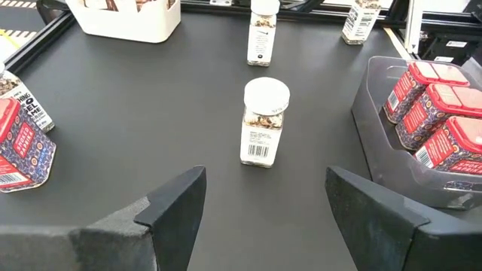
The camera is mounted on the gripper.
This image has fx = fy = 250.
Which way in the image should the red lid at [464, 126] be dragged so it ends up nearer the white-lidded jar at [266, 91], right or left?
left
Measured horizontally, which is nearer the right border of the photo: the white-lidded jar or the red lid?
the red lid
